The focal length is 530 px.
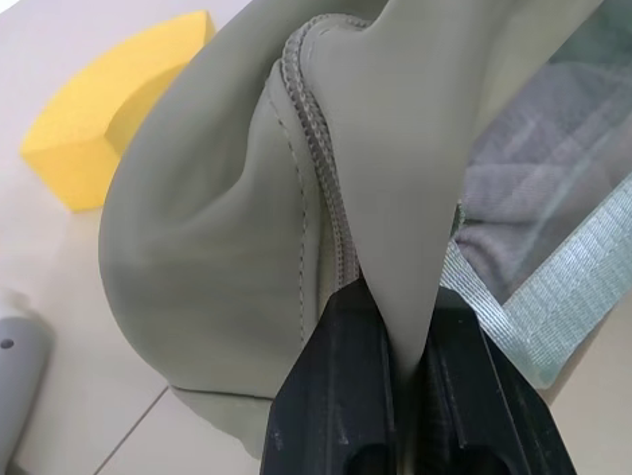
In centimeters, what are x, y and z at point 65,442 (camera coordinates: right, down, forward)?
(-10.6, 8.7, 22.4)

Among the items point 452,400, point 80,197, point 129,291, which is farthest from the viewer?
point 80,197

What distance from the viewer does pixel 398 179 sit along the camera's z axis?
70 millimetres

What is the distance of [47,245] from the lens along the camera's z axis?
0.297 meters

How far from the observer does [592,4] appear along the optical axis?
10.2 cm

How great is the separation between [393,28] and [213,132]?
38 millimetres

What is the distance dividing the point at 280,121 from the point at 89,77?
25.2 cm

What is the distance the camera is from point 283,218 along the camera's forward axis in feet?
0.312

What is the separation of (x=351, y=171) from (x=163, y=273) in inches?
1.87

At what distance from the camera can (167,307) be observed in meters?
0.107

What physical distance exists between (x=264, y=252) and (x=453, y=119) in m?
0.045

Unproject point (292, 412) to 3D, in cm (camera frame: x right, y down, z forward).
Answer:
(-0.3, 2.0, 6.1)

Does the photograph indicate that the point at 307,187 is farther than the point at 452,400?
Yes

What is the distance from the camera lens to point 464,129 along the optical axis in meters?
0.069

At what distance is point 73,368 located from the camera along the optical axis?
0.246 metres

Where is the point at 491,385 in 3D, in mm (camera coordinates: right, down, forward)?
(21, 18, 63)

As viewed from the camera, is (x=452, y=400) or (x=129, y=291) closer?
(x=452, y=400)

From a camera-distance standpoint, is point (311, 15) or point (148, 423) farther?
point (148, 423)

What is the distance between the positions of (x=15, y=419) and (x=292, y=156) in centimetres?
20.3

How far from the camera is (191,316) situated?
0.109m

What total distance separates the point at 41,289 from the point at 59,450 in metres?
0.090

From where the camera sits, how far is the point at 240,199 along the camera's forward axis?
0.096 meters

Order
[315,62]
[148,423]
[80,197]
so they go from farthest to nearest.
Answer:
[80,197], [148,423], [315,62]
